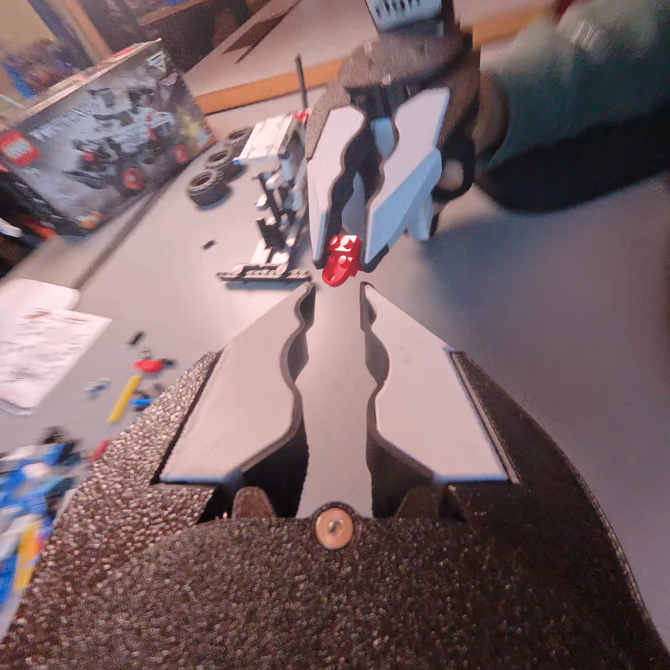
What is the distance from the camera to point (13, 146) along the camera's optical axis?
0.391 metres

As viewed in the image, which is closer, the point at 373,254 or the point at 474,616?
the point at 474,616

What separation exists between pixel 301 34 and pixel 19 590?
94.2cm

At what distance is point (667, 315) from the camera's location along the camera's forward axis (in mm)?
192

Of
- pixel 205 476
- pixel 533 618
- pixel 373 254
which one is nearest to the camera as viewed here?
pixel 533 618

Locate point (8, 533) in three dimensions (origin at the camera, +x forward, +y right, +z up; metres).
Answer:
(0.226, -0.214, -0.129)

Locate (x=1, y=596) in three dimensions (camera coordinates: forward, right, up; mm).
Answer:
(207, -199, -155)

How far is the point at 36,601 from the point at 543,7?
690 mm

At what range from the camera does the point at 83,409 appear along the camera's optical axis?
284 mm

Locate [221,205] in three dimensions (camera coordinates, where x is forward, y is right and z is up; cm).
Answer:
(42.4, -14.8, 17.2)

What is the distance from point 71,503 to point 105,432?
5.3cm

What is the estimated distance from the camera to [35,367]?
331mm

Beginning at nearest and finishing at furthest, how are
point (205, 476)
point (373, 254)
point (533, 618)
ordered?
point (533, 618) < point (205, 476) < point (373, 254)

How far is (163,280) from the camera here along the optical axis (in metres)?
0.363

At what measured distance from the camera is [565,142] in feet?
0.904

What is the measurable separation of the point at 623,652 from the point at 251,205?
439 millimetres

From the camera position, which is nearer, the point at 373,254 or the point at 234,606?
the point at 234,606

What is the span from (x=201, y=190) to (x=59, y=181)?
0.196 meters

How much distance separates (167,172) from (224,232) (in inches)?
9.32

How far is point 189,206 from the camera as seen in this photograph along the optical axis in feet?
1.474

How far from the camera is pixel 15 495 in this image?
251 millimetres

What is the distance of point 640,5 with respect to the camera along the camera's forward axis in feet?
0.696

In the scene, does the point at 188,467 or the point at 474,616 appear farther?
the point at 188,467
